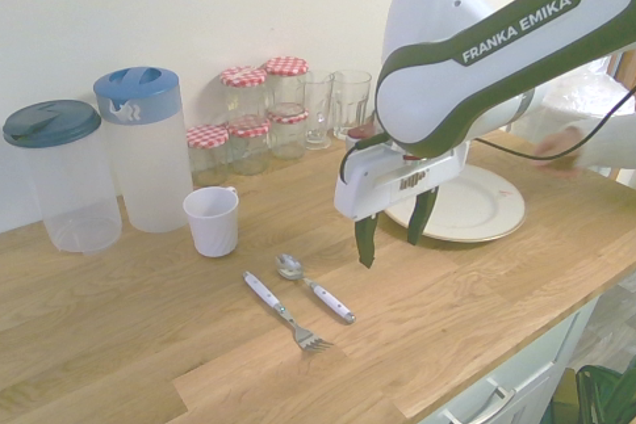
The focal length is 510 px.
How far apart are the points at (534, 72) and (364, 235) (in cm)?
33.0
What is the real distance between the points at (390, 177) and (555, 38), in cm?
27.9
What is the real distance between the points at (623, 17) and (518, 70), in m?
0.069
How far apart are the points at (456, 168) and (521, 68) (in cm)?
31.5
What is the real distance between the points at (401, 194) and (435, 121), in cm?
21.7
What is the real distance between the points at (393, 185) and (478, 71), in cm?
23.9
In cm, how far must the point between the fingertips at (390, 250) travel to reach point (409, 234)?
4.1
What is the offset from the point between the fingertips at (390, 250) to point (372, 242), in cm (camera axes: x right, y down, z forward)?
-3.4, -1.2, -5.4
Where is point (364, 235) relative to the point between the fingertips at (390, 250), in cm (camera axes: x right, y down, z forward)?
-4.5, -2.0, -5.6
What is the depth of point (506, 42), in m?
0.365
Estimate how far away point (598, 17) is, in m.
0.323
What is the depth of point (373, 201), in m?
0.608
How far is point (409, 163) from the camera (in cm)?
61.5
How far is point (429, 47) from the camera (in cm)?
41.5
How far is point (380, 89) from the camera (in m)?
0.454
